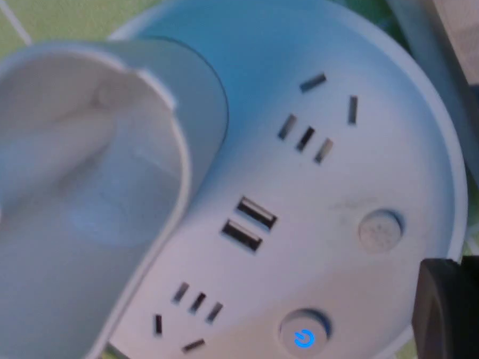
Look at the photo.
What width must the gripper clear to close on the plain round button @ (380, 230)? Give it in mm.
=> 12 mm.
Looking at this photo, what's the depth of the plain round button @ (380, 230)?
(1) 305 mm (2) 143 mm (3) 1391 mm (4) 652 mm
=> 2
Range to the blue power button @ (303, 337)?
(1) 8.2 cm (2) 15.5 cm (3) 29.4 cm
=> 2
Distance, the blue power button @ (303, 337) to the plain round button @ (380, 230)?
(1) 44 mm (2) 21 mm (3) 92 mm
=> 1
